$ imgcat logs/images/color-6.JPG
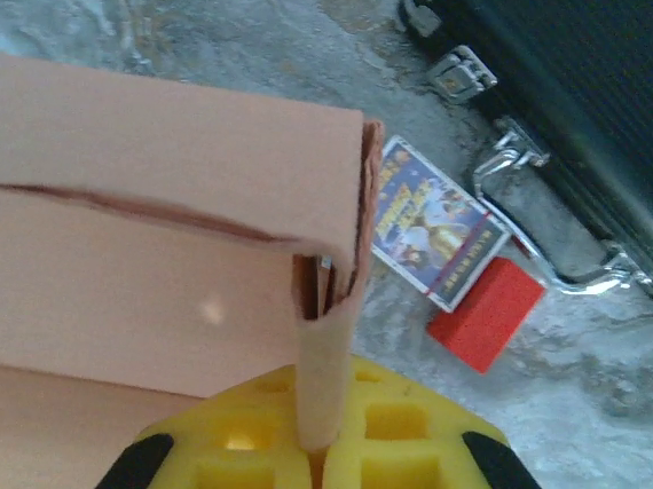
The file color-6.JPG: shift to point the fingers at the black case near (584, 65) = 12.9 cm right / 4.6 cm up.
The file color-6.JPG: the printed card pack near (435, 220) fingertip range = 17.4 cm.
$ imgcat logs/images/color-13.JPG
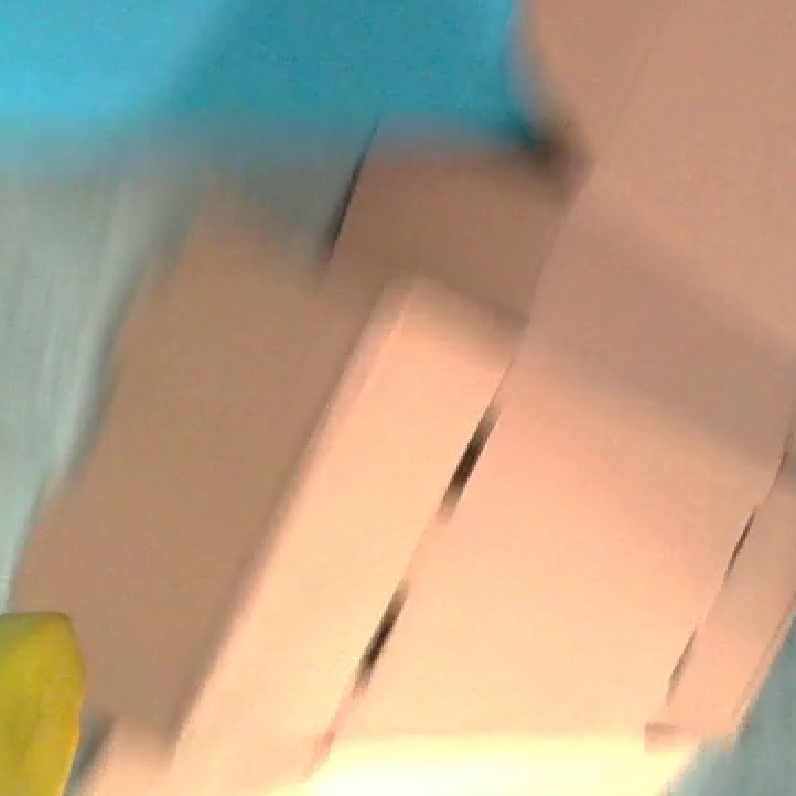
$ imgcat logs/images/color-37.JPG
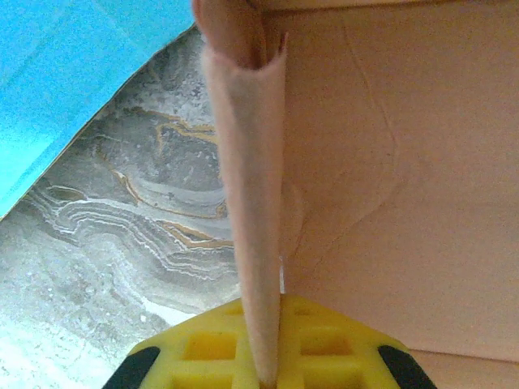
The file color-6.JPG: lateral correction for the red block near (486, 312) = Right.
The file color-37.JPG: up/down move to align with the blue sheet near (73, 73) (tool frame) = 6.4 cm up.
